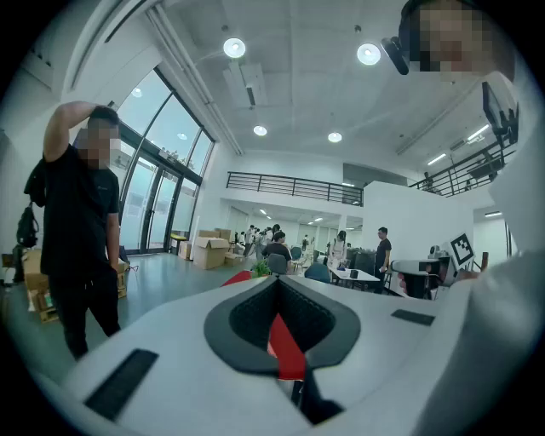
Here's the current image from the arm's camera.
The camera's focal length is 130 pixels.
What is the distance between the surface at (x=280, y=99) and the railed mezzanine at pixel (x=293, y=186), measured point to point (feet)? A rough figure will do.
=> 11 feet
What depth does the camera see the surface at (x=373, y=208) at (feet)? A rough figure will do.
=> 14 feet
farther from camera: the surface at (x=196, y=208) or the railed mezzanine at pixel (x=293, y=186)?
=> the railed mezzanine at pixel (x=293, y=186)
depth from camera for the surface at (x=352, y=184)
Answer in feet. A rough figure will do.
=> 18 feet
